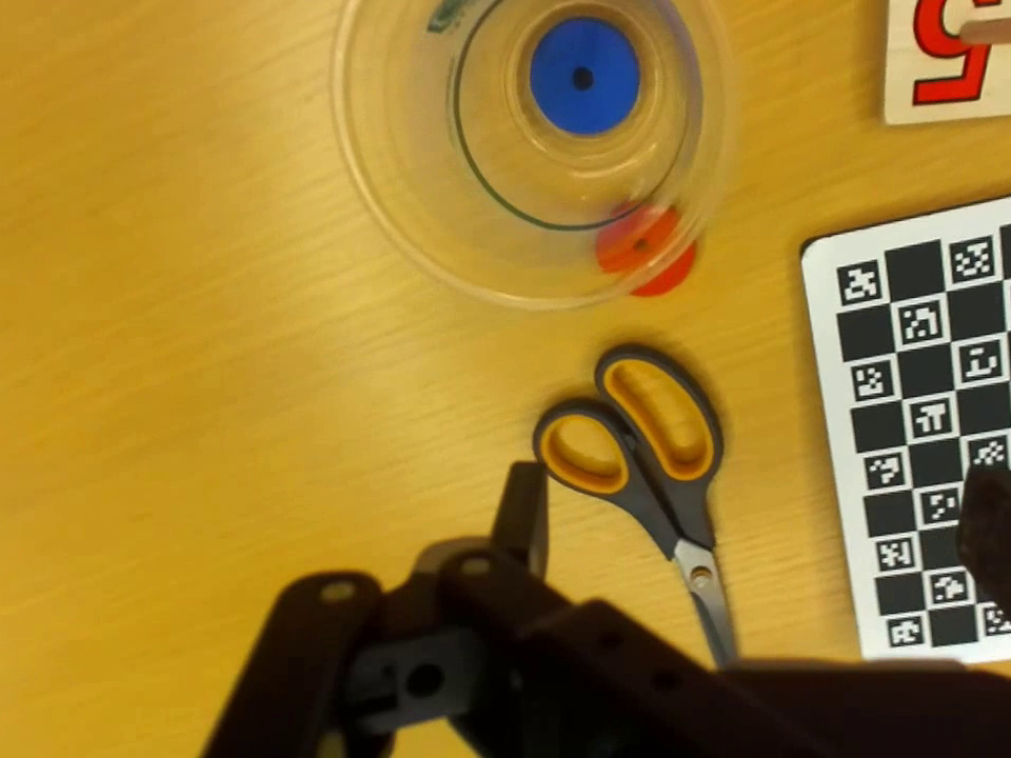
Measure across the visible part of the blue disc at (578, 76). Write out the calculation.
Actual size ≈ 3.7 cm
Opposite edges: (530, 76), (639, 76)
Size in pixels = 639 − 530 = 109 px
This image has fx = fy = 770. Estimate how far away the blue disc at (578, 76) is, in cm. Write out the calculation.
Distance = focal length × actual size ÷ size in pixels = 770 × 3.7 ÷ 109 = 26.1 cm
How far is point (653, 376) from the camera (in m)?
0.318
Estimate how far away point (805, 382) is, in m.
0.315
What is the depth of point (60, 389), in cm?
34.9
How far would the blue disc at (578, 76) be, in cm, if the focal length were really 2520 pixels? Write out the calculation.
Distance = focal length × actual size ÷ size in pixels = 2520 × 3.7 ÷ 109 = 85.5 cm
